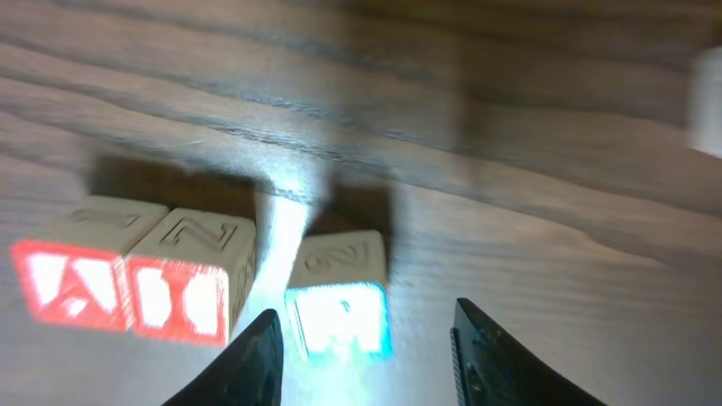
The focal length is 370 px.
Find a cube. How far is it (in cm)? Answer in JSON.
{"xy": [336, 306], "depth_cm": 10.7}
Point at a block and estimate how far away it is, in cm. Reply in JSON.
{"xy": [69, 263], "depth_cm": 10.3}
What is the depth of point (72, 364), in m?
0.17
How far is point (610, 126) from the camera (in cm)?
11.3
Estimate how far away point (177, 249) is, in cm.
10.7
